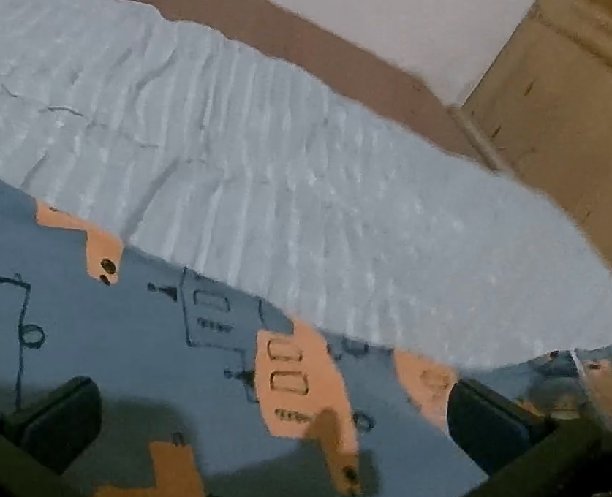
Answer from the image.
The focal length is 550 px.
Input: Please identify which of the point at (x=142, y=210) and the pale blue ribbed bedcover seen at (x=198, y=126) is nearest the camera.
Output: the point at (x=142, y=210)
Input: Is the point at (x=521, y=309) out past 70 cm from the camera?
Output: no
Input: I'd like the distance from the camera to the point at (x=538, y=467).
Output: 0.079 m
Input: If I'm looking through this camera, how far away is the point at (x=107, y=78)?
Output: 0.386 m
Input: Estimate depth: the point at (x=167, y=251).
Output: 0.272 m
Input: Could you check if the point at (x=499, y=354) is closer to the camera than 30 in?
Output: yes
